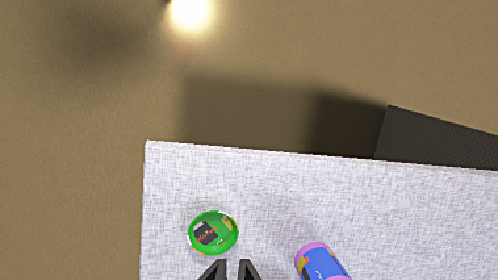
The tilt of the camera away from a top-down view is 18 degrees.
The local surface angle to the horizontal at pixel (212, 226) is 0 degrees.
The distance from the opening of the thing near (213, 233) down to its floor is 0.4 in.
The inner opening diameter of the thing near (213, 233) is 2.6 in.
